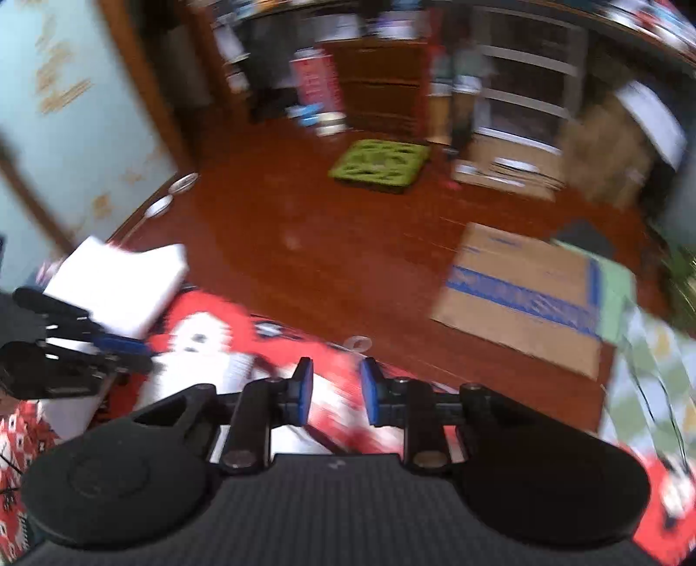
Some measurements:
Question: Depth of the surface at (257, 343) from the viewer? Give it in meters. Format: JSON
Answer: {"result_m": 0.276}

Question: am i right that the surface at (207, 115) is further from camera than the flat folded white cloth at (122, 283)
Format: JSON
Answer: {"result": true}

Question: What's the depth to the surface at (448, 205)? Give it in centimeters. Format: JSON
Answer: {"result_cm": 104.3}

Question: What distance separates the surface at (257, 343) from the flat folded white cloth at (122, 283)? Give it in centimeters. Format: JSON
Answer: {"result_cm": 19.0}

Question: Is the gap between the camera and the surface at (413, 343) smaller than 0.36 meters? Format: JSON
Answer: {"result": false}

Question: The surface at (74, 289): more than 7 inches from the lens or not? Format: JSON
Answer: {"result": true}

